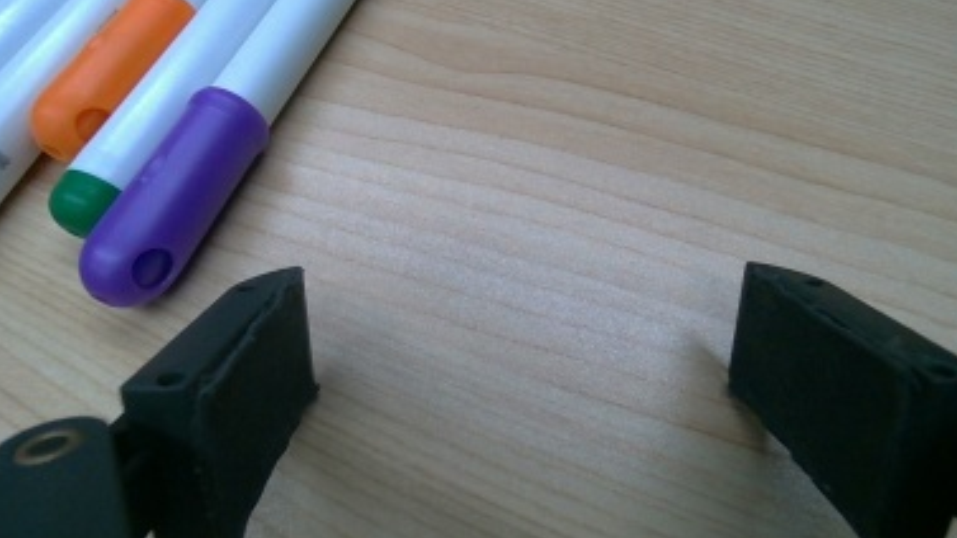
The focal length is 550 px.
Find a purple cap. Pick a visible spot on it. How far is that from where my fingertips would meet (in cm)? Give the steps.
Where the fingertips would meet: pixel (517, 288), depth ≈ 11.2 cm
Purple cap: pixel (143, 239), depth ≈ 9.6 cm
Forward = object depth − fingertip depth = 9.6 − 11.2 = -1.6 cm
Right of the fingertips ≈ -6.7 cm
Down from the fingertips ≈ -0.9 cm
Distance = √(forward² + right² + down²) = √((-1.6)² + (-6.7)² + (-0.9)²) = 6.9 cm
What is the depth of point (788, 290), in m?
0.075
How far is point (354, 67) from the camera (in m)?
0.142
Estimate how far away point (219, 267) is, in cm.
11.4
